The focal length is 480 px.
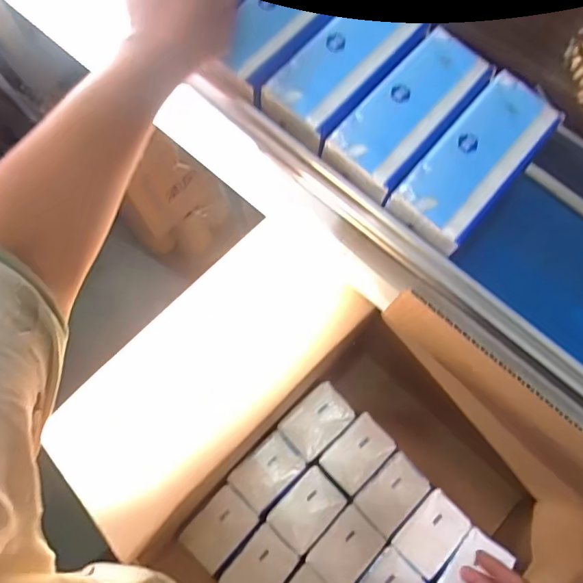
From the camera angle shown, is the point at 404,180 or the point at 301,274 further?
the point at 301,274

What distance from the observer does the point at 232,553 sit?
58.9 centimetres

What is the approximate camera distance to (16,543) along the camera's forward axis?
210 millimetres

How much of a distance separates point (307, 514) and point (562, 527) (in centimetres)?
32.0

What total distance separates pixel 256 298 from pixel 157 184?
522 mm

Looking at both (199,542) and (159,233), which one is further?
(159,233)

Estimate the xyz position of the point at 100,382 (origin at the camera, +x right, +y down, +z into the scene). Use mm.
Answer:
(-203, 96, 514)

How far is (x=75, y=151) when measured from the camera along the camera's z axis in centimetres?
28.0

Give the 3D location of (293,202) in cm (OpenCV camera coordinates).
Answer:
(0.2, -10.2, 55.4)

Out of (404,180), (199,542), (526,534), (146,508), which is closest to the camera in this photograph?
(404,180)

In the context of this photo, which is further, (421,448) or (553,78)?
(553,78)

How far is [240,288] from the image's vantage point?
56.1cm

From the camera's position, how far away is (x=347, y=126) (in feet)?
1.184

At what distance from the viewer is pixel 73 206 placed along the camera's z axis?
280mm

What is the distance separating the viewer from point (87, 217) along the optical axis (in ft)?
0.948

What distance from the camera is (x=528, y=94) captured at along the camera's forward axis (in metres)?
0.367

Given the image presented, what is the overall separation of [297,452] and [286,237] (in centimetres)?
27.3

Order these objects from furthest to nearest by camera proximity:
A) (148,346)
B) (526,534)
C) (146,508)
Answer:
(526,534), (148,346), (146,508)

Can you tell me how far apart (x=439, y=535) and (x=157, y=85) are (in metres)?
0.580

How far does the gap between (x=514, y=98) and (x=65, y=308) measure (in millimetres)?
349

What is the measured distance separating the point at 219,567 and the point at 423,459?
355 millimetres

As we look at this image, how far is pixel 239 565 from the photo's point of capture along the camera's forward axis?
58.6 centimetres

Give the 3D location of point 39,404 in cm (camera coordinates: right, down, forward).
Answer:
(-12.0, 5.4, 23.0)
